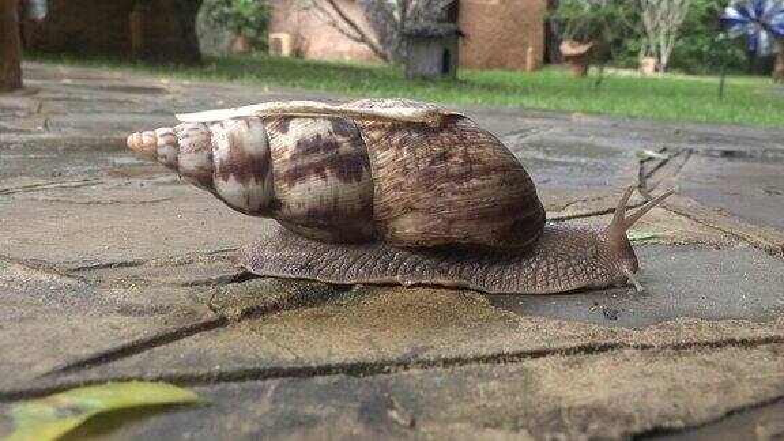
[request] Give an estimate of the overall length of the brown striped shell @ (361,177). (Unit: centimeters)
[reply] 12.5 cm
[request] distance camera the brown striped shell @ (361,177)
(Unit: centimeters)
[reply] 40.6 cm
